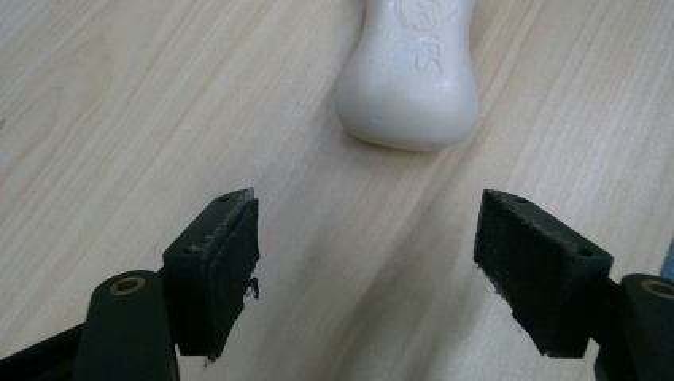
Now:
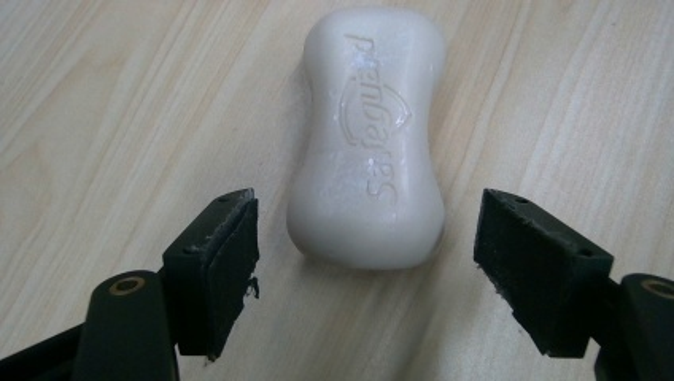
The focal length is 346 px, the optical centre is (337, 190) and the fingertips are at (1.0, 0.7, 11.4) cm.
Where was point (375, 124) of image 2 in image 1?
[426, 13]
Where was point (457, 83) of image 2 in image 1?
[495, 8]
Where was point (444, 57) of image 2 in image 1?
out of view
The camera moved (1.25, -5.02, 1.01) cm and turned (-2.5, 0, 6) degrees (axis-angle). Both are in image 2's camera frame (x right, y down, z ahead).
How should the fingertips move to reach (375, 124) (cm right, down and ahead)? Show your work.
Match in image 1: (426, 13)
Lens distortion: small
With the camera's turn undone = (426, 13) rotated by (2.5, 0, -6) degrees = (408, -15)
Disparity in y = -15 - 124 = -139 px
Pixels from centre = -15 - 190 = -205 px
Depth = (focal length * move down - pixels from centre * move ahead) / disparity = (346 * (-5.02) - (-205) * 1.01) / (-139) = (-1736.92 - (-207.05)) / (-139) = -1529.87 / (-139) = 11.0 cm
Right of the camera = (x - centre x) * depth / focal length = (375 - 337) * 11.0 / 346 = 1.2 cm
Down from the camera = (y - centre y) * depth / focal length = (124 - 190) * 11.0 / 346 = -2.1 cm
From the fingertips = (right, down, depth) - fingertips = (1.2, -2.1, 11.0) - (1.0, 0.7, 11.4) = (0.2, -2.8, -0.4) cm
Is that point where the fingertips would close? no
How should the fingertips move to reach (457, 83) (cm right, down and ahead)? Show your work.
Match in image 1: (495, 8)
Lens distortion: small
With the camera's turn undone = (495, 8) rotated by (2.5, 0, -6) degrees = (478, -28)
Disparity in y = -28 - 83 = -111 px
Pixels from centre = -28 - 190 = -218 px
Depth = (focal length * move down - pixels from centre * move ahead) / disparity = (346 * (-5.02) - (-218) * 1.01) / (-111) = (-1736.92 - (-220.18)) / (-111) = -1516.74 / (-111) = 13.7 cm
Right of the camera = (x - centre x) * depth / focal length = (457 - 337) * 13.7 / 346 = 4.8 cm
Down from the camera = (y - centre y) * depth / focal length = (83 - 190) * 13.7 / 346 = -4.2 cm
From the fingertips = (right, down, depth) - fingertips = (4.8, -4.2, 13.7) - (1.0, 0.7, 11.4) = (3.8, -4.9, 2.3) cm
Is that point where the fingertips would close? no
